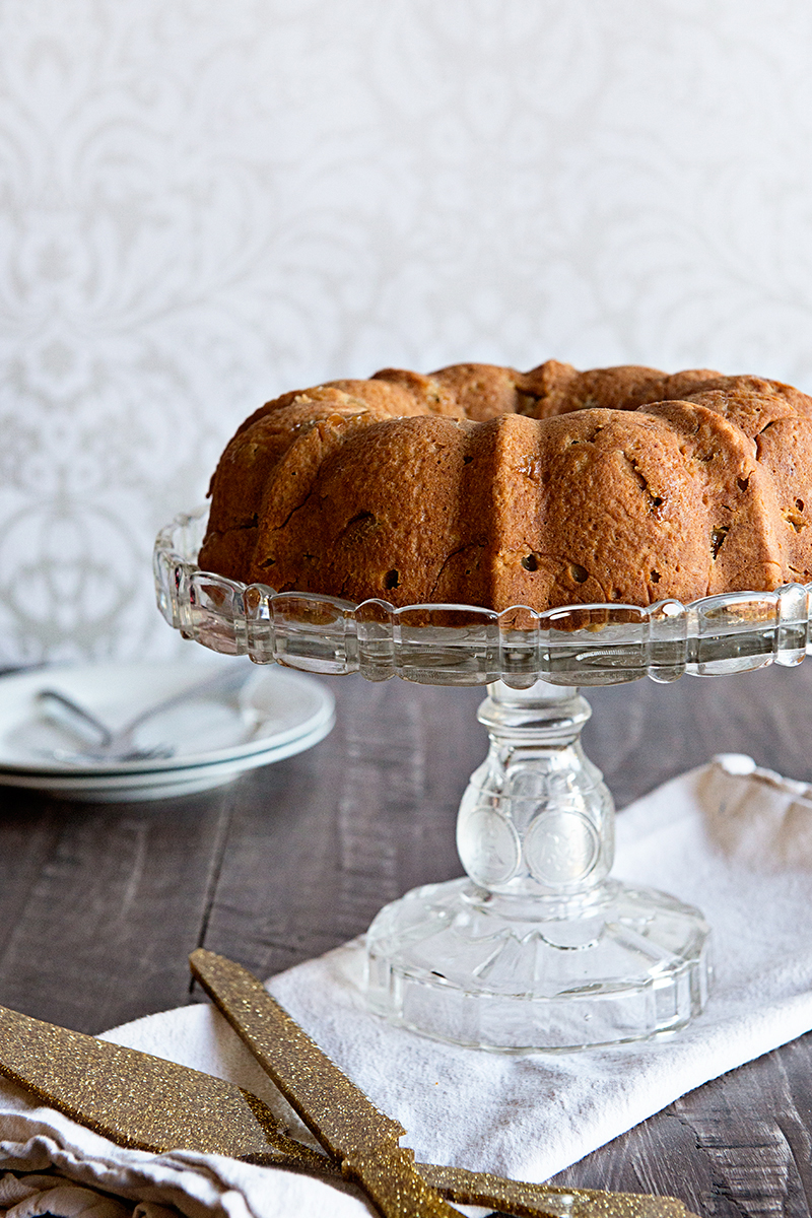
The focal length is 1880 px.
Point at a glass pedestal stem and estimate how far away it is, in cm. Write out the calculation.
Pixel: (538, 907)
Edges: (531, 688), (542, 1046)
Span in the image = √((542 - 531)² + (1046 - 688)²) = 358 px
Real span ≈ 15.5 cm
Distance from the camera = focal length × real span / span in the image = 1880 × 15.5 / 358 = 81.4 cm
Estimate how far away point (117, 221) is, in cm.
144.4
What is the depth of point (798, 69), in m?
1.467
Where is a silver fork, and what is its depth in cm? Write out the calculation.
Pixel: (124, 733)
Edges: (51, 750), (244, 682)
Span in the image = √((244 - 51)² + (750 - 682)²) = 205 px
Real span ≈ 12.2 cm
Distance from the camera = focal length × real span / span in the image = 1880 × 12.2 / 205 = 111.9 cm
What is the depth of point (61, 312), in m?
1.456
